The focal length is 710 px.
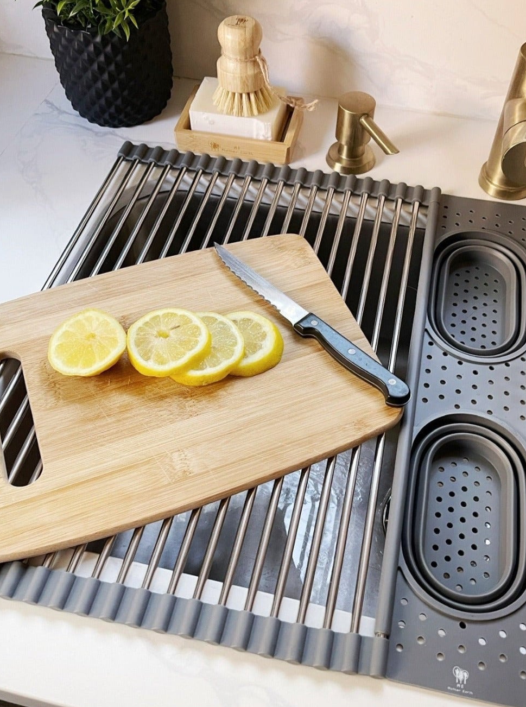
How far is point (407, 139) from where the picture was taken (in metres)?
1.02

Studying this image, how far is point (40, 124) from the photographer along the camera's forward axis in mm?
1054

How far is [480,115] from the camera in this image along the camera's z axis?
3.42ft

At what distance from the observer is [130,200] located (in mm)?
949

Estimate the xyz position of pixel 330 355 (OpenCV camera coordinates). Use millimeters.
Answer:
(71, 3, 745)

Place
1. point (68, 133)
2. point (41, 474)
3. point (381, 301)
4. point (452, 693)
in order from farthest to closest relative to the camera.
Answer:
point (68, 133) > point (381, 301) > point (41, 474) > point (452, 693)

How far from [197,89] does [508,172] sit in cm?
46

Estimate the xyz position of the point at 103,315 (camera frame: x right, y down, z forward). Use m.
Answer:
(-0.17, -0.04, 0.74)

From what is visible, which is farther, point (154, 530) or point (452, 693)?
point (154, 530)

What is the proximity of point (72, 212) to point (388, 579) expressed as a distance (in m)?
0.61

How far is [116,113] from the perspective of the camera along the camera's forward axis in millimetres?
1009

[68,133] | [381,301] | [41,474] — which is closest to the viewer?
[41,474]

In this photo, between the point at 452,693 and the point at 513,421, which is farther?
the point at 513,421

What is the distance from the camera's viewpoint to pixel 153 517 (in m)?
0.62

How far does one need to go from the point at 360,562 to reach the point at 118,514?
0.21 meters

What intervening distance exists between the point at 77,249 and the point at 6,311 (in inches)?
5.6

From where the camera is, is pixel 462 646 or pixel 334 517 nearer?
pixel 462 646

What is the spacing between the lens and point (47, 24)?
929 mm

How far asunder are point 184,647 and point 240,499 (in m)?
0.27

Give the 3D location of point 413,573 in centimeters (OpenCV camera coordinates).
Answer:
(13, 19, 61)

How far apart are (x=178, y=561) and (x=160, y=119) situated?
0.70 m

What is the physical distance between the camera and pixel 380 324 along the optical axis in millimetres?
773

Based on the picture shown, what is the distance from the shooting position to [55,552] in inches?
24.4
